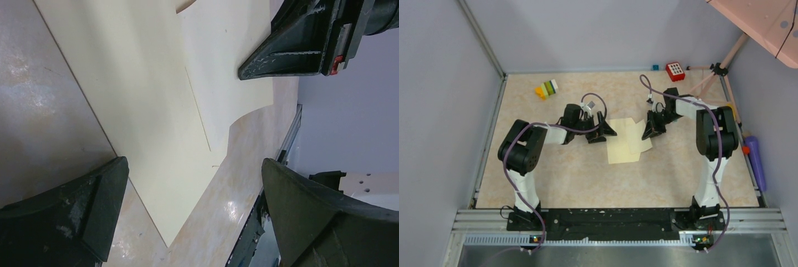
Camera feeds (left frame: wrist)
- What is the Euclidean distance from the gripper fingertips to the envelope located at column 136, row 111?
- 2.0 in
